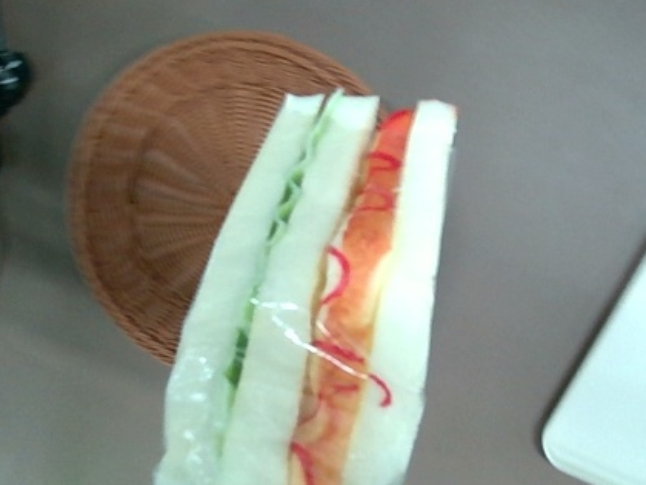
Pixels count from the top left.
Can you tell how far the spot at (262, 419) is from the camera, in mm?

about 112 mm

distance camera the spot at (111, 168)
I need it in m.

about 0.527 m

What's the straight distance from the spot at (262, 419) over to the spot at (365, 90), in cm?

about 39.0 cm

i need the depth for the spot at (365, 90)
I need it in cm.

about 46.9 cm

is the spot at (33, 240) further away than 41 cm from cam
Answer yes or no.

yes

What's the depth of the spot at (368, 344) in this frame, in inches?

about 4.8 in

